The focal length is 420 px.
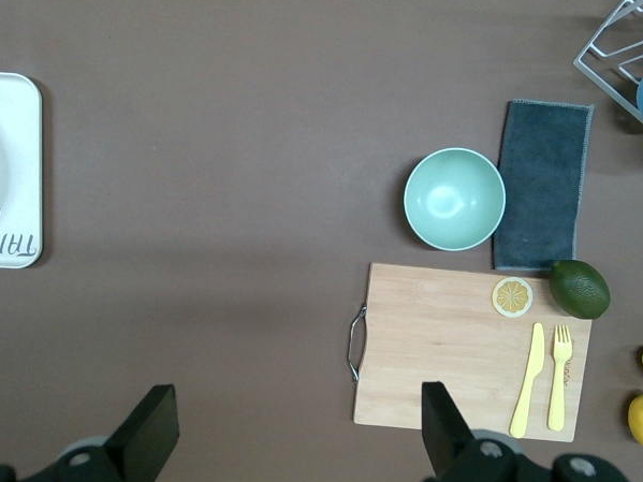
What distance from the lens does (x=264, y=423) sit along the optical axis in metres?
0.608

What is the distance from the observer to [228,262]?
588mm

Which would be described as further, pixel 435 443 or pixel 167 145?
pixel 167 145

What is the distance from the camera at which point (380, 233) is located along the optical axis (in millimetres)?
584

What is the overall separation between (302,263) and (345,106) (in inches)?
8.87

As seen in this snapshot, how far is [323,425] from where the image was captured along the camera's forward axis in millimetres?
608

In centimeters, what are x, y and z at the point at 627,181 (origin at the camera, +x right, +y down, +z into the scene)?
(43.6, -8.4, 57.9)

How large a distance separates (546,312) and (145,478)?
59.5 cm

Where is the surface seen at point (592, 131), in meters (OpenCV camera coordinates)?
(0.381, -0.154, 0.573)

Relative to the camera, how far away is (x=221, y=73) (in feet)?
1.854

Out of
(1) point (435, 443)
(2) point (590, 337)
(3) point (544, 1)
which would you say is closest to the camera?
(1) point (435, 443)

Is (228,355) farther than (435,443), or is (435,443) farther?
(228,355)

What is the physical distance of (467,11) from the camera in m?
0.558

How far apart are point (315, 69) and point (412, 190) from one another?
0.698 ft

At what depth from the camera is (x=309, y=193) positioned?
579 mm

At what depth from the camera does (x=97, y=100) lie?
0.568 meters

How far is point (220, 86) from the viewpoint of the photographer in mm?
567

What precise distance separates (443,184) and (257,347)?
0.349 m

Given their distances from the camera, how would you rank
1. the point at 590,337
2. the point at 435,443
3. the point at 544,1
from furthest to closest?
the point at 590,337 → the point at 544,1 → the point at 435,443

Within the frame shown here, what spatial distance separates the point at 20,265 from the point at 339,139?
481mm

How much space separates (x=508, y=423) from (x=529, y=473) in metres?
0.583

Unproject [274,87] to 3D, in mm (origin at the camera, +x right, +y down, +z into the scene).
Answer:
(-65, -210, 567)

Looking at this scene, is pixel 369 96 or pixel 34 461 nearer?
pixel 369 96
